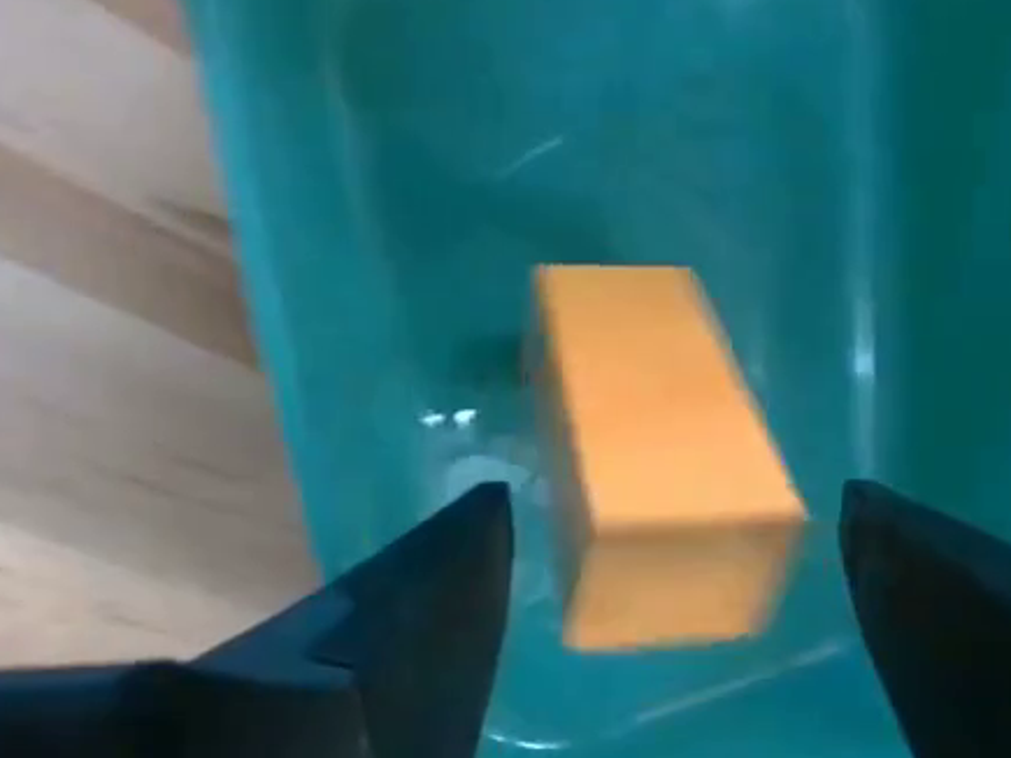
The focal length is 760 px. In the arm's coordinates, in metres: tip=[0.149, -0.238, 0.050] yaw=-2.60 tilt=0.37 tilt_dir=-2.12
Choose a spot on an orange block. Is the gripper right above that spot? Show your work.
Orange block: at (656, 438)
Going straight down, the gripper lands at: (688, 512)
Gap right in the image ≈ -0.007 m
Gap up in the image ≈ 0.012 m
Image right, in the arm's axes = (cos(yaw), sin(yaw)) = (cos(-2.60), sin(-2.60)) = (-0.857, -0.516)
Image up, in the arm's axes = (-sin(yaw), cos(yaw)) = (0.516, -0.857)
Move = gap right × image right + gap up × image up = -0.007 × (-0.857, -0.516) + 0.012 × (0.516, -0.857) = (0.012, -0.007) m
Target = tip + move = (0.149, -0.238) + (0.012, -0.007) = (0.161, -0.245) m
Length of the move = √(0.012² + (-0.007)²) = 0.014 m
Lined up (within 0.02 m)? 0.014 < 0.02, so yes
